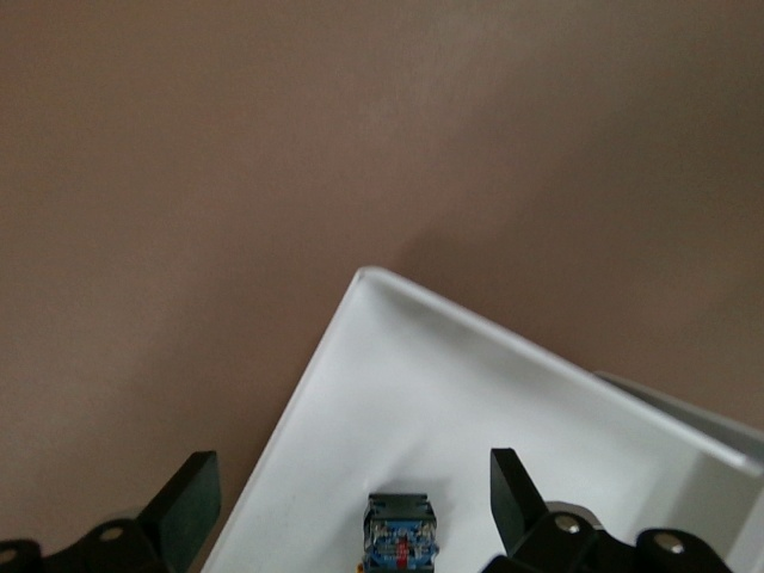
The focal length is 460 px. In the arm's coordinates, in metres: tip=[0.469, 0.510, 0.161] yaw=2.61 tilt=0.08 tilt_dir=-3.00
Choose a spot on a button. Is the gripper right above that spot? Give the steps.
Button: pixel (400, 538)
Going straight down, the gripper lands at: (353, 372)
Error right in the picture ≈ 0.026 m
Error up in the picture ≈ -0.096 m
Picture right, in the arm's axes = (cos(yaw), sin(yaw)) = (cos(2.61), sin(2.61)) = (-0.862, 0.507)
Picture up, in the arm's axes = (-sin(yaw), cos(yaw)) = (-0.507, -0.862)
Move = error right · picture right + error up · picture up = 0.026 · (-0.862, 0.507) + (-0.096) · (-0.507, -0.862) = (0.026, 0.096) m
New position = tip + move = (0.469, 0.510) + (0.026, 0.096) = (0.495, 0.606) m
Length of the move = √(0.026² + 0.096²) = 0.099 m
Lined up (within 0.02 m)? 0.099 ≥ 0.02, so no
